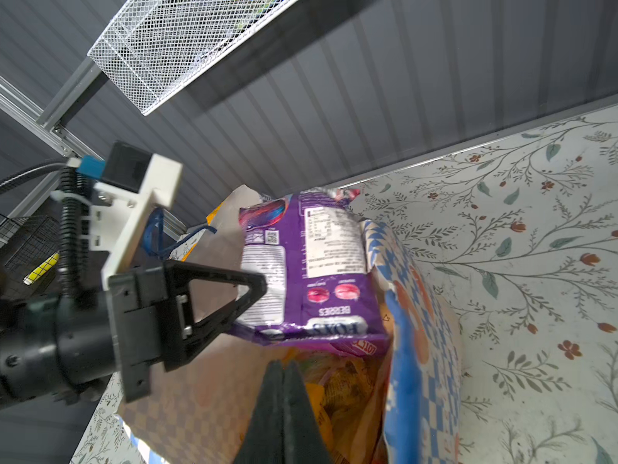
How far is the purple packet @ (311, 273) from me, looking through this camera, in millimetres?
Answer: 218 mm
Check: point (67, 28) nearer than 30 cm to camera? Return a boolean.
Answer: False
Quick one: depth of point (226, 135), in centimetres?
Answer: 59.4 cm
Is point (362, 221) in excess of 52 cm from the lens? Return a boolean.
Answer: False
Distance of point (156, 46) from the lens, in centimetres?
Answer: 33.5 cm
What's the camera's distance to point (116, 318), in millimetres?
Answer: 128 mm
